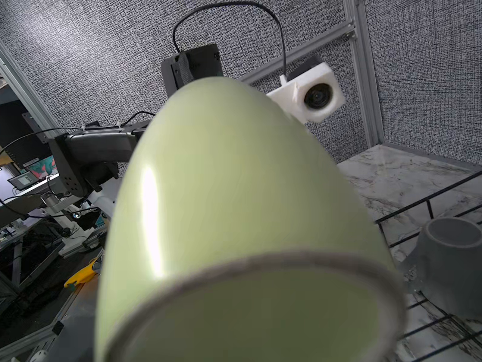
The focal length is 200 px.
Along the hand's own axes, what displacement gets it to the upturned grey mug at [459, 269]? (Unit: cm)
right: 28.8; down: 12.0; forward: 11.5

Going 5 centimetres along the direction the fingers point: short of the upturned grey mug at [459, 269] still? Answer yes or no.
Yes

